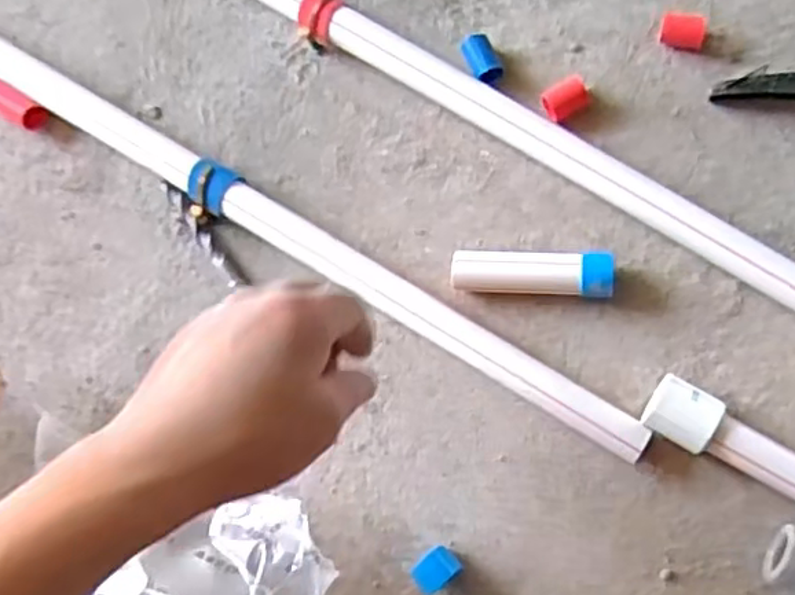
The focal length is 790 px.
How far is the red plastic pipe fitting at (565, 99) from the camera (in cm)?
51.8
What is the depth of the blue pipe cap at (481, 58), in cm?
52.6
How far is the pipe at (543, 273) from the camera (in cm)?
50.9
